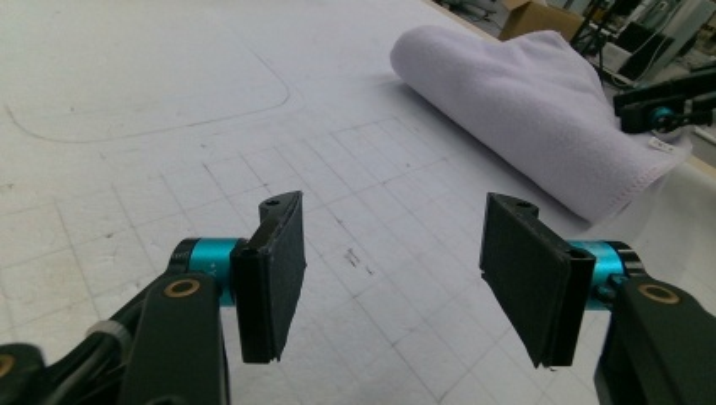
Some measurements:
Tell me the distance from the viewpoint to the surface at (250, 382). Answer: Around 0.117 metres.
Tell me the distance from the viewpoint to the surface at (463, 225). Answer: Around 0.200 metres.
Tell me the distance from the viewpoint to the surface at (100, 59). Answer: Around 0.214 metres.
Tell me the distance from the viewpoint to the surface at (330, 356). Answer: Around 0.130 metres.
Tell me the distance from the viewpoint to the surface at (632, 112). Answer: Around 0.290 metres.
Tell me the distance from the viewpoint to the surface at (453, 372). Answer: Around 0.139 metres.
